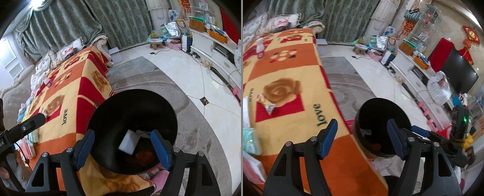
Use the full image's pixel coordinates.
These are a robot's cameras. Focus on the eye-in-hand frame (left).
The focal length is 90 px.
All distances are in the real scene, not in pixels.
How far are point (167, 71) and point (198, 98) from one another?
489 millimetres

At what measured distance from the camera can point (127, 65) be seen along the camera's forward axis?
4.056 feet

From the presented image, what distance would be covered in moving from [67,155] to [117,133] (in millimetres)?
236

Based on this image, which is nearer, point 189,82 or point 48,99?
point 48,99

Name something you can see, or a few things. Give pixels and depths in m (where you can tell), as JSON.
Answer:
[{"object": "white foam block", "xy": [129, 141]}, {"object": "round black plastic bin", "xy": [135, 114], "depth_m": 0.291}]

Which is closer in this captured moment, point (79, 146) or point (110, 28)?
point (79, 146)

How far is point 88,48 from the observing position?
0.809 m

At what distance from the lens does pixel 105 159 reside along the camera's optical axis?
0.191 meters

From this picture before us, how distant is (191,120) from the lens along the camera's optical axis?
55.8cm

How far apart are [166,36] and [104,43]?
3.982ft

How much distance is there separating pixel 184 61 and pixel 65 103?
1425 mm

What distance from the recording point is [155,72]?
0.983 meters

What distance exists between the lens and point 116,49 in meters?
1.345

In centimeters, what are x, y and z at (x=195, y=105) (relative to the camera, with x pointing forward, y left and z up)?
(60.7, -63.6, 1.7)

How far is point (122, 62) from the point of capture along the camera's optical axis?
136.7cm

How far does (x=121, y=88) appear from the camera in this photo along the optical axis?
988 mm

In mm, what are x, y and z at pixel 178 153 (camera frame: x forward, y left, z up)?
(66, -51, -42)

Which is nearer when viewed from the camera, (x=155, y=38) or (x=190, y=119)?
(x=190, y=119)
